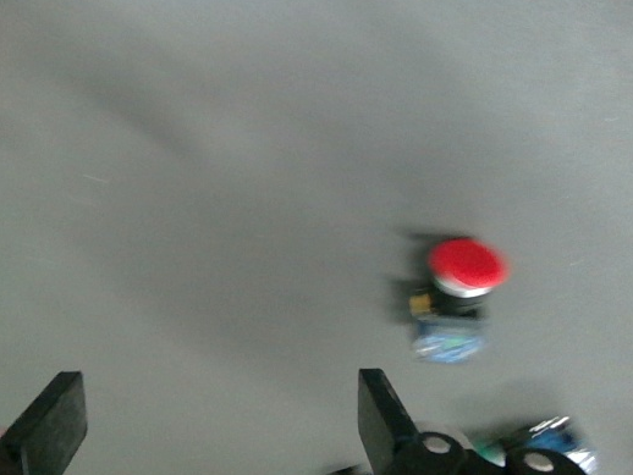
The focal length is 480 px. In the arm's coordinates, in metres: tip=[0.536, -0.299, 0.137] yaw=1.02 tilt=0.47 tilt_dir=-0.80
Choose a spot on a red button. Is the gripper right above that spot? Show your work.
Red button: pixel (464, 260)
Spot straight below the gripper: (263, 203)
Error right in the picture ≈ 0.118 m
Error up in the picture ≈ -0.022 m
Picture right, in the arm's axes = (cos(yaw), sin(yaw)) = (cos(1.02), sin(1.02)) = (0.523, 0.852)
Picture up, in the arm's axes = (-sin(yaw), cos(yaw)) = (-0.852, 0.523)
Move = error right × picture right + error up × picture up = 0.118 × (0.523, 0.852) + (-0.022) × (-0.852, 0.523) = (0.080, 0.089) m
New position = tip + move = (0.536, -0.299) + (0.080, 0.089) = (0.616, -0.210) m
Distance to move = √(0.080² + 0.089²) = 0.120 m
Lined up (within 0.02 m)? 0.120 ≥ 0.02, so no
